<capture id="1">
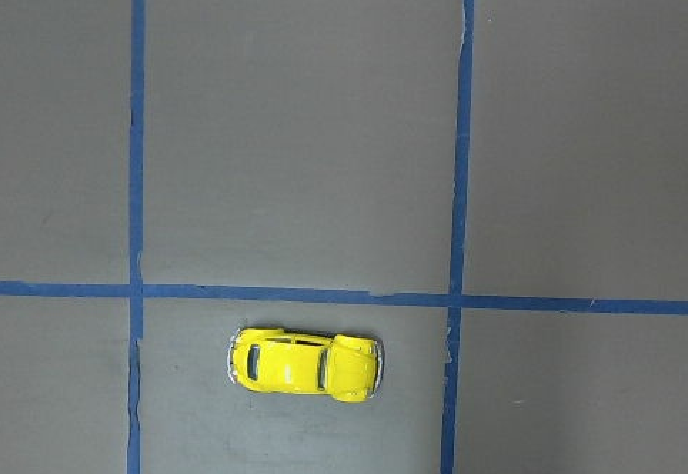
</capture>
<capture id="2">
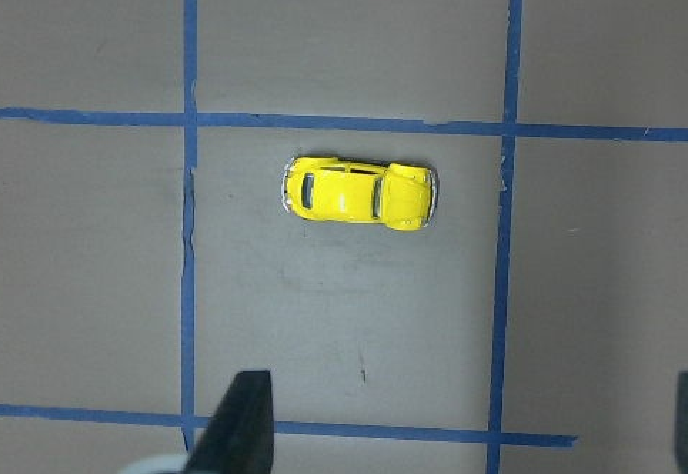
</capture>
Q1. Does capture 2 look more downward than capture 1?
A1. yes

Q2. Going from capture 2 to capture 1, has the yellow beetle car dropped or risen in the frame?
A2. dropped

